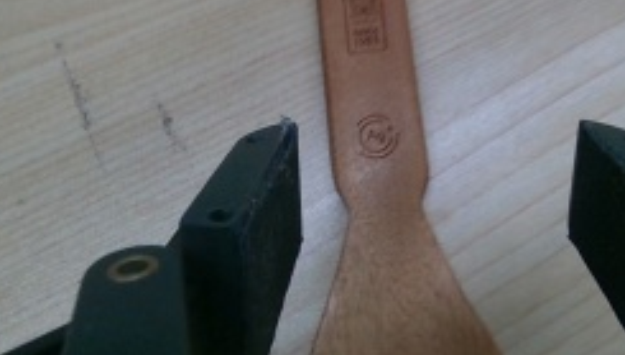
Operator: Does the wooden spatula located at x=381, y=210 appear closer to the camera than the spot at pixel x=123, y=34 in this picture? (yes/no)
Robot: yes
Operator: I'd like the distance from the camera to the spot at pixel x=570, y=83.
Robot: 14.8 centimeters
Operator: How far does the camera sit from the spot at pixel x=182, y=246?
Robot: 7.5 centimeters
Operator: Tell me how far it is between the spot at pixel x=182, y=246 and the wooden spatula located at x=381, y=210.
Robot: 7.5 centimeters
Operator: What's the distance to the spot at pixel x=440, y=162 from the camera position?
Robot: 15.0 centimeters
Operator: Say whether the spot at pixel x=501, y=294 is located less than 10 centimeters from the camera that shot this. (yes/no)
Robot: no
